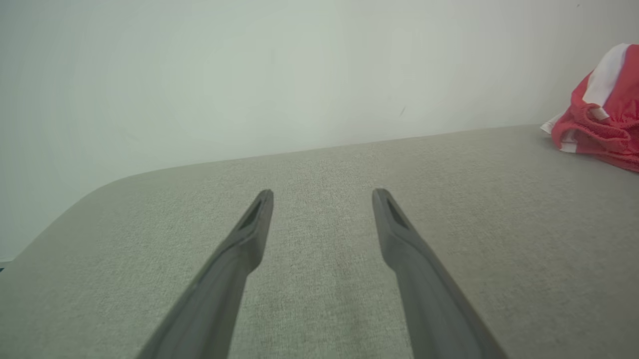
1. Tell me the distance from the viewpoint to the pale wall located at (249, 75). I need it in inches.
about 18.6 inches
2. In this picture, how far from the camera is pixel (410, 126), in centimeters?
about 57.1 centimeters
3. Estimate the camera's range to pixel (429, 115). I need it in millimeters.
about 563 millimeters
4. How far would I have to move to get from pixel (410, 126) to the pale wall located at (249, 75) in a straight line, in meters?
about 0.372 meters
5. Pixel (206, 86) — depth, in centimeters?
about 47.2 centimeters
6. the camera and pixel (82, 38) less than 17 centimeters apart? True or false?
false
